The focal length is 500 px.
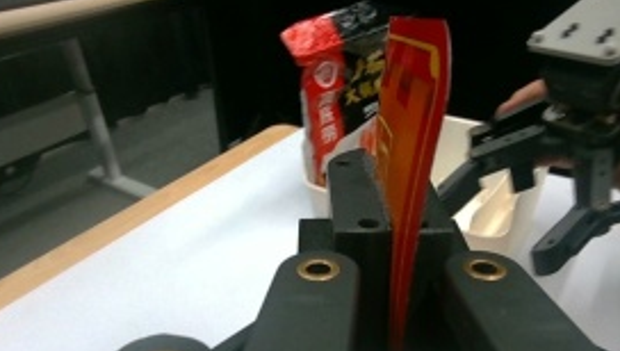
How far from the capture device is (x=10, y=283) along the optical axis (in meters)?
0.510

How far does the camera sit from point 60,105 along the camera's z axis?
1867 mm

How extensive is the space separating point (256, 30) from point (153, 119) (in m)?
1.277

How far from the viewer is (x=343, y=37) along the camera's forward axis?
1.525 feet

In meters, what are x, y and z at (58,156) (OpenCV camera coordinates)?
(-1.149, -0.085, 2.341)

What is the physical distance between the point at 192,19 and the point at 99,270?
2.454 metres

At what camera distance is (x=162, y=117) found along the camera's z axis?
2.669m

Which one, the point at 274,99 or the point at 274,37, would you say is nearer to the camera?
the point at 274,37

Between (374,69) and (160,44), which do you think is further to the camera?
(160,44)

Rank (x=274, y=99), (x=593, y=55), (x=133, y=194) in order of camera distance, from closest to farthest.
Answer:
1. (x=593, y=55)
2. (x=274, y=99)
3. (x=133, y=194)

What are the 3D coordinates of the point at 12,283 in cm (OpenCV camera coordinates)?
(-30.0, 11.0, 51.0)

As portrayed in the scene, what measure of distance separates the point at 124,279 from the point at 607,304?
0.450 meters

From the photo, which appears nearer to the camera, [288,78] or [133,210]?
[133,210]

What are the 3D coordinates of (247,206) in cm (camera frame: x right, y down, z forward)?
(-7.4, 3.7, 59.3)

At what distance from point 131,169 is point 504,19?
1.677m

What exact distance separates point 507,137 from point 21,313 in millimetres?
444

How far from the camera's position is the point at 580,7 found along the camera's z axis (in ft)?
0.957

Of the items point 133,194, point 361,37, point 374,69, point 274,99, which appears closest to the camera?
point 361,37

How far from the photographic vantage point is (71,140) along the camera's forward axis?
2.426 m

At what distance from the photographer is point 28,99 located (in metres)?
2.174

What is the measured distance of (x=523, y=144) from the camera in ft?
1.028

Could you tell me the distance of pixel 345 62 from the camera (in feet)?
1.592
